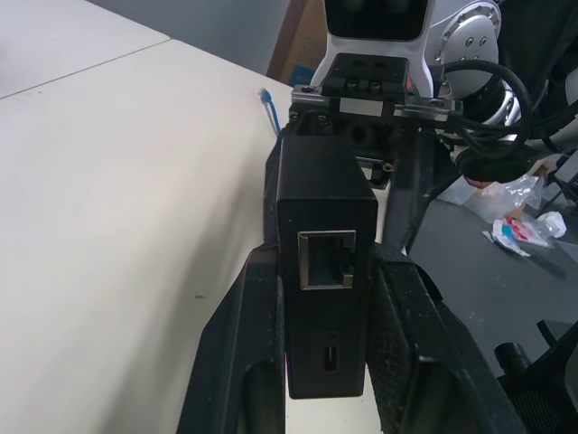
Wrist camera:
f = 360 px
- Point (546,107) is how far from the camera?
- 25.8 centimetres.
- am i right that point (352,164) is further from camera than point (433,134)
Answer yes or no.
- No.
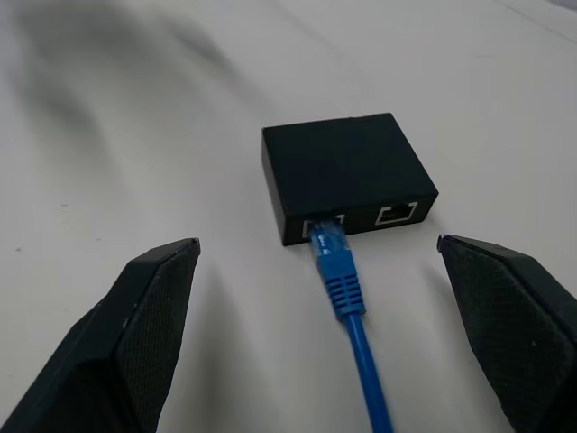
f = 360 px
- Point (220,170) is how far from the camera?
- 14.8 centimetres.
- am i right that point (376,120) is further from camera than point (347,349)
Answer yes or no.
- Yes.
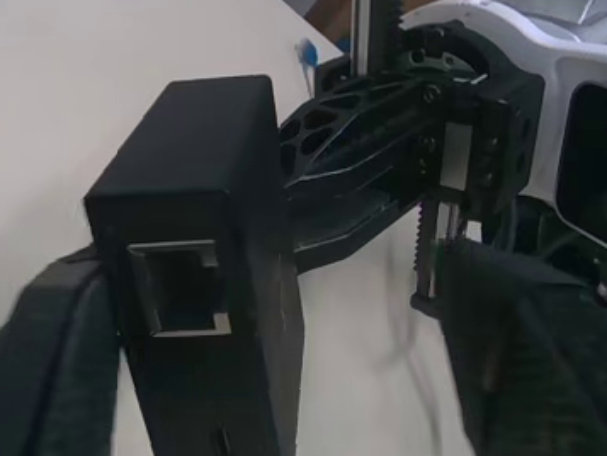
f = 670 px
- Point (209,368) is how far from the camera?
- 9.6 centimetres.
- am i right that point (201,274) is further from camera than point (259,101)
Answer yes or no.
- No.
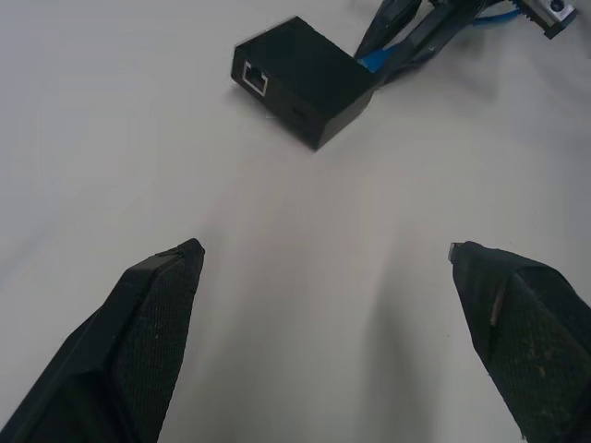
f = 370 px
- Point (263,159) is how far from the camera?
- 16.8 centimetres.
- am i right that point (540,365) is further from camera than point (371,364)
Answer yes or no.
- No.
